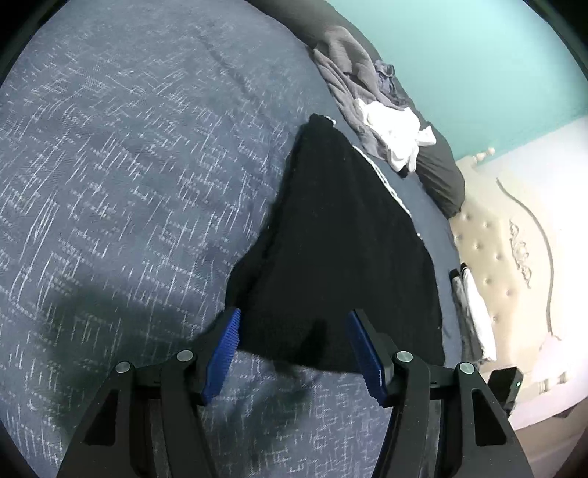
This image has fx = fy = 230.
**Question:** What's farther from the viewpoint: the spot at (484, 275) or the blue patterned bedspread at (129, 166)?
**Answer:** The spot at (484, 275) is the farther one.

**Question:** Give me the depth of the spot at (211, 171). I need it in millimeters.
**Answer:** I'd estimate 131 mm.

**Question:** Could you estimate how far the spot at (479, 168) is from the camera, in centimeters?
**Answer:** The spot at (479, 168) sits about 104.7 cm away.

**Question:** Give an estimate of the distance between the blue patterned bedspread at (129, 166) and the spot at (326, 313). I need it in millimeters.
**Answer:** The distance is about 161 mm.

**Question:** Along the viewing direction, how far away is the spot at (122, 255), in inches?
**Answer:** 3.3 in or so.

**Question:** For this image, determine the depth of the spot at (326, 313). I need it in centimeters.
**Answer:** Around 16.1 cm.

